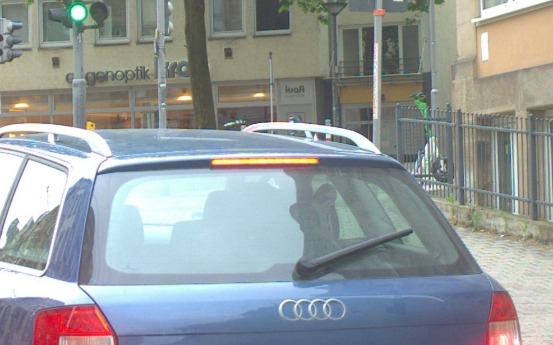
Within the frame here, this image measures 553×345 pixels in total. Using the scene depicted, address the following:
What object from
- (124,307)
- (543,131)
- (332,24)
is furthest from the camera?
(332,24)

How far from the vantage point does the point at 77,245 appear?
562 cm

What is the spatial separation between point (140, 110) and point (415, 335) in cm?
5441

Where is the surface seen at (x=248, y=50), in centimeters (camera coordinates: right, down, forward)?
(-84, -364, 5787)

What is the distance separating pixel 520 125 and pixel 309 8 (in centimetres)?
3657

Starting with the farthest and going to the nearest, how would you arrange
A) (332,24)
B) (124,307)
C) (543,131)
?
(332,24) → (543,131) → (124,307)

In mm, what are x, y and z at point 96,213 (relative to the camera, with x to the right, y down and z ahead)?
(-531, 121, 5660)

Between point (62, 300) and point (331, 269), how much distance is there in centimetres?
80

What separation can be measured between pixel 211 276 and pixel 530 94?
14.9m

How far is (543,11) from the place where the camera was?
19.9m

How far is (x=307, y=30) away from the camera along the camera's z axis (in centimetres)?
5743

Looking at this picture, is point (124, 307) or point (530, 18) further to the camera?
point (530, 18)

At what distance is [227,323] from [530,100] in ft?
49.3

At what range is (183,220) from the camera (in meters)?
5.57

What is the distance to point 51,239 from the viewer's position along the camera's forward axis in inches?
240

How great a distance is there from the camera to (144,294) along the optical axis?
5.46 m

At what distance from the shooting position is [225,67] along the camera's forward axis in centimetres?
5050

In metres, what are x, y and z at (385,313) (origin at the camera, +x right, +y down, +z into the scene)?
(0.31, 0.40, 5.49)

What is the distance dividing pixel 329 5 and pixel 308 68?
5.75 meters

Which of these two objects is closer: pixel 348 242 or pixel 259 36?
pixel 348 242

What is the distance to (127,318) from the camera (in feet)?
17.6

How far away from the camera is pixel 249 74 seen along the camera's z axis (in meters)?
57.9
